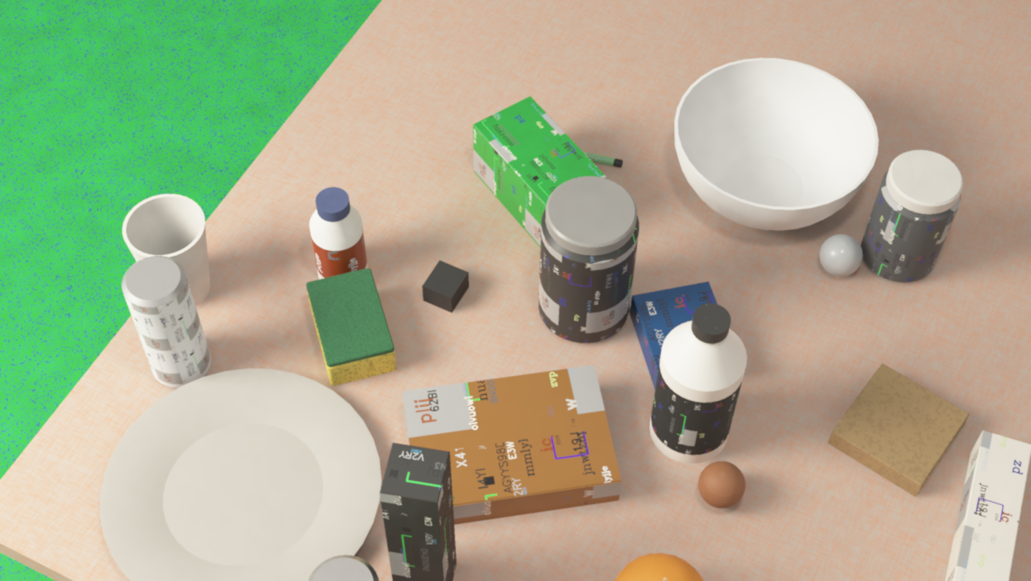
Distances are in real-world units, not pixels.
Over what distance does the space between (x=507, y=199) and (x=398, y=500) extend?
45.0 cm

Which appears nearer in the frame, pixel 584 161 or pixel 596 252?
pixel 596 252

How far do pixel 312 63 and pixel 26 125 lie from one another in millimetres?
500

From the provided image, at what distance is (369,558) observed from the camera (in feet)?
3.899

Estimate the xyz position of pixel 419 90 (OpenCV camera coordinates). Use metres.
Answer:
(-0.101, -0.209, 1.499)

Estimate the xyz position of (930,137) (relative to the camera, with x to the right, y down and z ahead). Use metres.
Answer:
(0.425, -0.156, 1.466)

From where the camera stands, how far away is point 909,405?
125.4cm

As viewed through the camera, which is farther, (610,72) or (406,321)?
(610,72)

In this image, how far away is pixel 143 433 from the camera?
1.241 meters

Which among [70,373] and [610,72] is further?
[70,373]

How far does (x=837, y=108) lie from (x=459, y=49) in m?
0.406

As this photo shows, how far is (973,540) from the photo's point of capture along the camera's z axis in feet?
3.799

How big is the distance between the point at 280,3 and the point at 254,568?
1648mm

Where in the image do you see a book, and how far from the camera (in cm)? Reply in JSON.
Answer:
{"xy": [519, 442], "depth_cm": 121.5}

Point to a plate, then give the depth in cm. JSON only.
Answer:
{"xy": [240, 481], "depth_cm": 122.5}

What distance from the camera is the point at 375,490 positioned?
3.966 ft

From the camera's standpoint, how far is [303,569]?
1.170 m

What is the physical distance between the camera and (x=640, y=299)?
130.6 cm

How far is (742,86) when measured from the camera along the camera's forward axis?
4.698 ft
